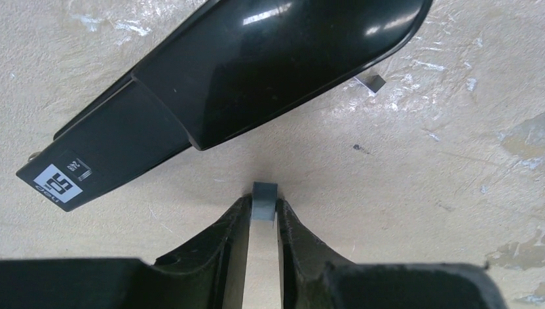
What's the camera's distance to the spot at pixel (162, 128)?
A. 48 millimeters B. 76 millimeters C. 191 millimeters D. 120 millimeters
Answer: B.
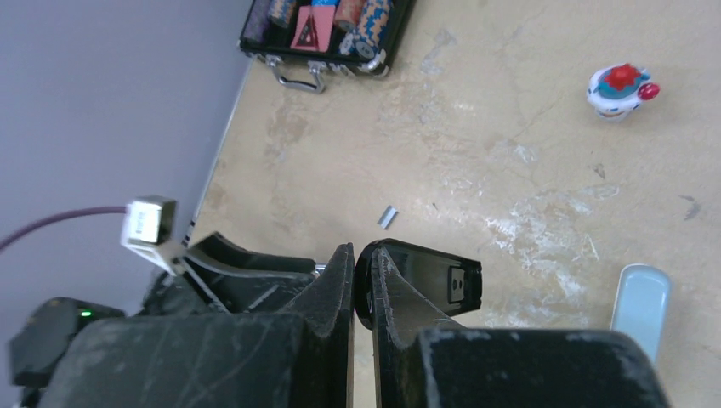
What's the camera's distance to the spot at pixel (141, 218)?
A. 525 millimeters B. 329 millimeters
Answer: B.
